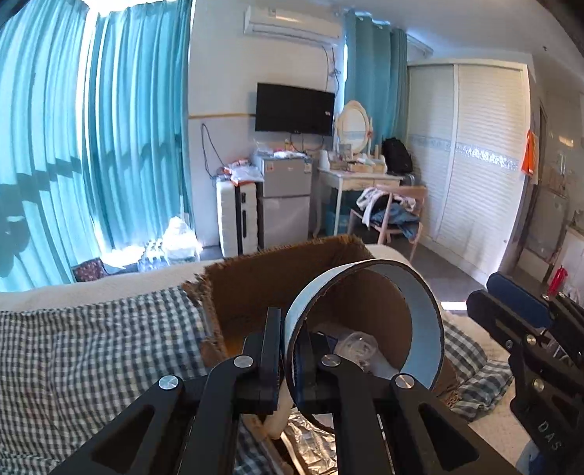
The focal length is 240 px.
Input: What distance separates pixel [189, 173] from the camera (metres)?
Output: 1.84
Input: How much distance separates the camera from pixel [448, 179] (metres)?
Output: 2.00
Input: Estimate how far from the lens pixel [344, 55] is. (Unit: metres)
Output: 1.84
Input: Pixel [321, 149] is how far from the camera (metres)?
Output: 2.19
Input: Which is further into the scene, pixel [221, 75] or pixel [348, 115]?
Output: pixel [348, 115]
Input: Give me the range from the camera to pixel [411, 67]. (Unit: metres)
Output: 2.02
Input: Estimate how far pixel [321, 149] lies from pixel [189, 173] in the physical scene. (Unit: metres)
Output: 1.22
